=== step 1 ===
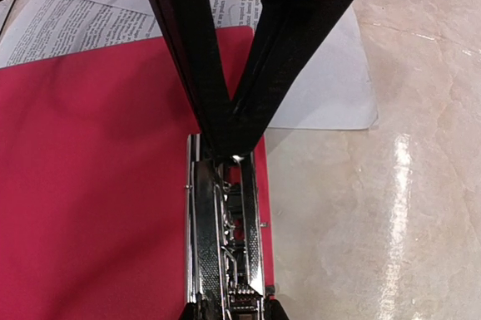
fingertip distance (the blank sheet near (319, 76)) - 11.2 centimetres
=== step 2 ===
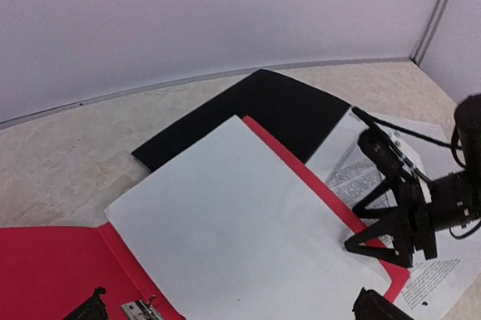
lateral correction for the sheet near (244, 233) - Right
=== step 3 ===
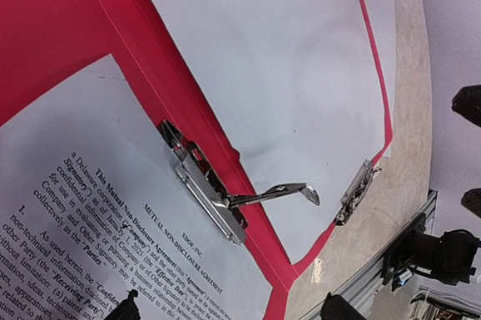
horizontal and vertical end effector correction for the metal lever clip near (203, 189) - Left 1.5 centimetres and up 0.0 centimetres
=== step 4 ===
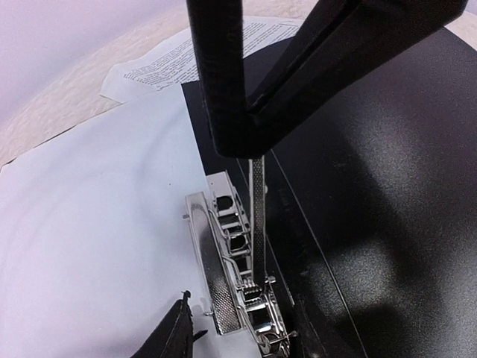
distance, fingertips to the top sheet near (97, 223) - 10.3 centimetres
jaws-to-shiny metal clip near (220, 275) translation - Left 0.9 centimetres, up 0.3 centimetres and forward 1.6 centimetres
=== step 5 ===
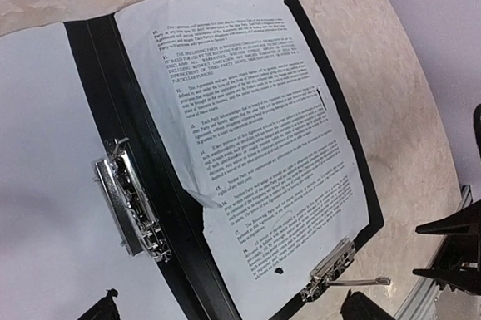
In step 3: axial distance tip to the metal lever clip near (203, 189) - 8.6 centimetres
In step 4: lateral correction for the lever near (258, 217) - Right 0.6 centimetres
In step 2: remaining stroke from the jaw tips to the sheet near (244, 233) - 19.0 centimetres
